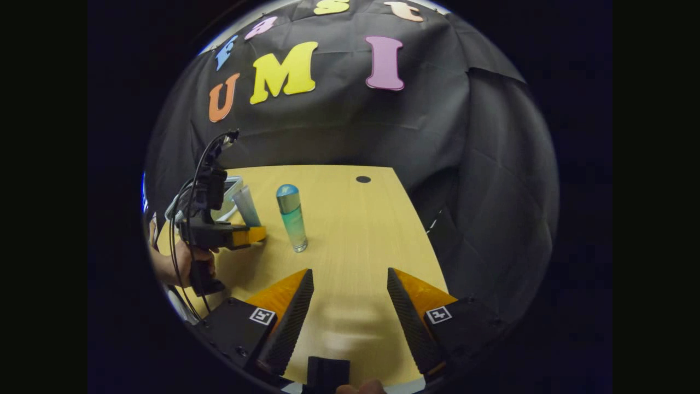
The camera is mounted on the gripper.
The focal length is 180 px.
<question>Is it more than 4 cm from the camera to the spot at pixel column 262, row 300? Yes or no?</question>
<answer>Yes</answer>
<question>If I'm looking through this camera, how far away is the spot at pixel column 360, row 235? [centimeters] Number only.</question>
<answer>35.6</answer>
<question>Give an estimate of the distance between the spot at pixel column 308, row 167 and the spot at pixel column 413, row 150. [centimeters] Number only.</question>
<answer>45.4</answer>
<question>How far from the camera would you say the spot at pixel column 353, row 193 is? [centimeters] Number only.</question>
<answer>51.0</answer>
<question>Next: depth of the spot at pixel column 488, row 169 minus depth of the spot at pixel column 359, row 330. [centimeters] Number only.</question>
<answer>37.0</answer>
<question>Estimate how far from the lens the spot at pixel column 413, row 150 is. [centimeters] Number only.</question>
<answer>66.8</answer>
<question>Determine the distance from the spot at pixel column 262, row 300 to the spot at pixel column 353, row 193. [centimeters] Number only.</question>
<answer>44.0</answer>
